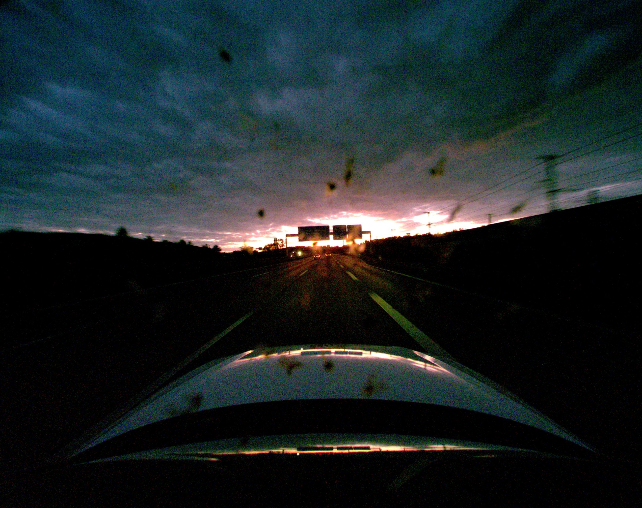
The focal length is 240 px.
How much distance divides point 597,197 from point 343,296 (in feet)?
163

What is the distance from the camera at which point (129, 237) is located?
56781 millimetres

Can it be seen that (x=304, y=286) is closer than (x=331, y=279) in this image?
Yes

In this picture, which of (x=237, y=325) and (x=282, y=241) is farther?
(x=282, y=241)

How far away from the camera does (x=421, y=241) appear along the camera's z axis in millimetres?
51191

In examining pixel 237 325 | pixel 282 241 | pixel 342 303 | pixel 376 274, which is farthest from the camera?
pixel 282 241

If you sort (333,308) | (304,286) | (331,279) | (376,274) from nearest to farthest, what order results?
1. (333,308)
2. (304,286)
3. (331,279)
4. (376,274)

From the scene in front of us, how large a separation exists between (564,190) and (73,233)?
81203 millimetres

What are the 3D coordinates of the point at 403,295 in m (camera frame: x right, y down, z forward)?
(2.83, 1.52, 8.72)

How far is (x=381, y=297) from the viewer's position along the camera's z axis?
8.34m

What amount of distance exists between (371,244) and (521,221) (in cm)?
4348

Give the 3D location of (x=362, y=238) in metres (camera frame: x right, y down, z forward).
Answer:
(10.50, -3.85, 68.56)

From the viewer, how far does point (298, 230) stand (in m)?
68.4

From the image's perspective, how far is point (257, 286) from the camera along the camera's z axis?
12.1m

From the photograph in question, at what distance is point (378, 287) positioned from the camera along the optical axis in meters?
10.7

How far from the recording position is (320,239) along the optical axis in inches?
2703

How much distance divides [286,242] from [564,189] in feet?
187

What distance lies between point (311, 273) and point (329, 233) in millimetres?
49457

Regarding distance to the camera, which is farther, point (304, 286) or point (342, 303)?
point (304, 286)

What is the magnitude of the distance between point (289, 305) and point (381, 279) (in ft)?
27.1

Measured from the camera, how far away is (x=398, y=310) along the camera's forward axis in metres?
6.44

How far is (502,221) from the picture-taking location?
29001mm

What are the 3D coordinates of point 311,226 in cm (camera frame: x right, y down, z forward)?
(-385, -723, 6878)
